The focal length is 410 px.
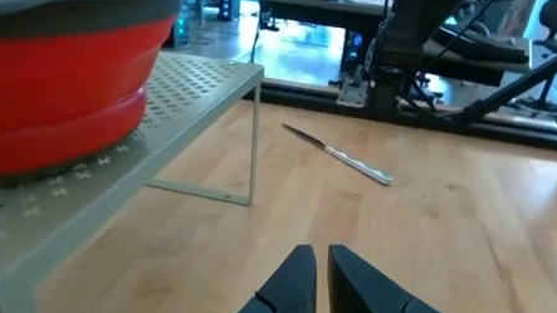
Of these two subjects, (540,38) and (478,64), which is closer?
(478,64)

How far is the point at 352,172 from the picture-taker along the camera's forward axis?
560 mm

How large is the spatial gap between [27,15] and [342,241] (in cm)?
34.7

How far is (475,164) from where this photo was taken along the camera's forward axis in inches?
24.57

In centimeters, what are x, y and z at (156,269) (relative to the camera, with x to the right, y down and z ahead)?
(-10.8, 10.0, 35.4)

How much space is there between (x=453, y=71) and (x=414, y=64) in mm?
456

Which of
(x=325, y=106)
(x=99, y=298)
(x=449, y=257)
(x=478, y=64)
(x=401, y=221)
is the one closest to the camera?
(x=99, y=298)

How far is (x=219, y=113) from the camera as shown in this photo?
29.8cm

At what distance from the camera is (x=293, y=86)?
2.813 ft

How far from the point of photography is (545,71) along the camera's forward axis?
0.67 meters

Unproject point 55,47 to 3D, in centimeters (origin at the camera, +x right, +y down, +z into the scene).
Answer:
(-7.4, -3.6, 13.8)

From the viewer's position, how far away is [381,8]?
1.17 m

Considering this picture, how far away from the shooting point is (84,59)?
15.0 centimetres

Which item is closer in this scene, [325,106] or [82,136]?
[82,136]

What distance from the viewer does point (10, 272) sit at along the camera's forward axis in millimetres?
128

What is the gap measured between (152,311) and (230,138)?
13.77 inches

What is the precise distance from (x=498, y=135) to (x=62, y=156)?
2.412 ft

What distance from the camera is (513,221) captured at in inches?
18.84

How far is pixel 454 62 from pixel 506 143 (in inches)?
16.99

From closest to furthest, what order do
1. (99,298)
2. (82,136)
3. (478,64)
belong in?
(82,136) < (99,298) < (478,64)

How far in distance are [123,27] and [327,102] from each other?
64.7cm

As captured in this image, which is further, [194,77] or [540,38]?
[540,38]

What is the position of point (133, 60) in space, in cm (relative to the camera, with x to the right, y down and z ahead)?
(-6.1, -4.0, 17.6)
